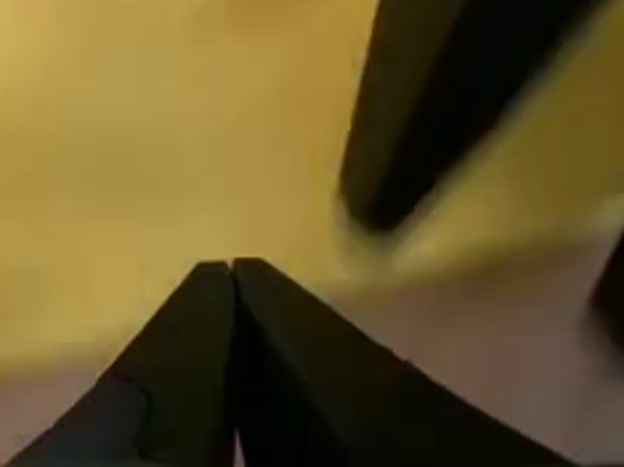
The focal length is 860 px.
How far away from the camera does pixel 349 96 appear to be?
0.148 m

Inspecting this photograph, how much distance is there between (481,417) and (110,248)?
0.073 m

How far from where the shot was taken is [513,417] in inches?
5.96

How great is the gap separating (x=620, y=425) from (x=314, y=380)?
0.100 meters

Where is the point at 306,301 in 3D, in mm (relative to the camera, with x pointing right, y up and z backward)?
(-1, -7, -94)

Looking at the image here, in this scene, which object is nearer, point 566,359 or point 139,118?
point 139,118

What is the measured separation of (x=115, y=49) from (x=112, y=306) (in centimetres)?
4.1

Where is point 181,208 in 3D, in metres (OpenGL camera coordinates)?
(-0.021, 0.004, -0.134)

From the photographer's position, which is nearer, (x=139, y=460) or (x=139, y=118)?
(x=139, y=460)

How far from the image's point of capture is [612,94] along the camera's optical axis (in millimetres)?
169

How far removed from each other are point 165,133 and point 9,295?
35 millimetres

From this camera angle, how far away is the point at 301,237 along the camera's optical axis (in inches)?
5.57

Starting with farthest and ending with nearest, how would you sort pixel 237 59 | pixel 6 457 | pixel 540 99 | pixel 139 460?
pixel 540 99
pixel 237 59
pixel 6 457
pixel 139 460

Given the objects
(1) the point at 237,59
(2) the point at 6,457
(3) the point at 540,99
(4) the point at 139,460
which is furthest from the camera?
(3) the point at 540,99

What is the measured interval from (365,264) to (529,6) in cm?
7.8

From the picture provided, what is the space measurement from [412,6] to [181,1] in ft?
0.236

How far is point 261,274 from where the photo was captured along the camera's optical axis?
4.02 inches

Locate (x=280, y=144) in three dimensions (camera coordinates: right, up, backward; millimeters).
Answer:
(-6, 15, -142)

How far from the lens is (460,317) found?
0.150 metres

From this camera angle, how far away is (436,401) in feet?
0.236

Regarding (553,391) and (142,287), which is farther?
(553,391)

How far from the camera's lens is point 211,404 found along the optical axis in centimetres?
6.9

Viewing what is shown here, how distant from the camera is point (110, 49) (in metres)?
0.133
